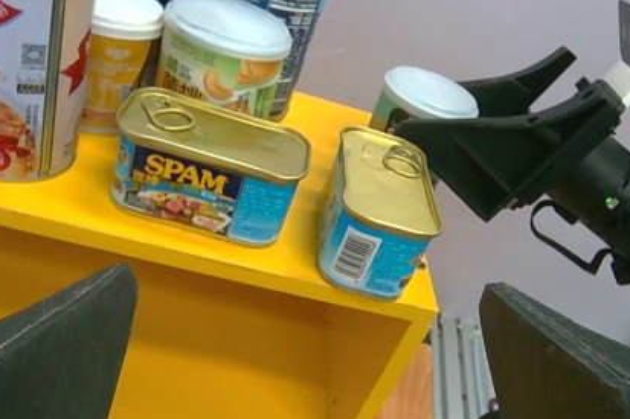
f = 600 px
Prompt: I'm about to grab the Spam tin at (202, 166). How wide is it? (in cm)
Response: about 9.0 cm

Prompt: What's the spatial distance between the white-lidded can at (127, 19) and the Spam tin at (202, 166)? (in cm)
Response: about 10.5 cm

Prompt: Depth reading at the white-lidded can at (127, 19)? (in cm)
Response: about 33.3 cm

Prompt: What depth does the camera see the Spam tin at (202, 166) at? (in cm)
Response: about 29.7 cm

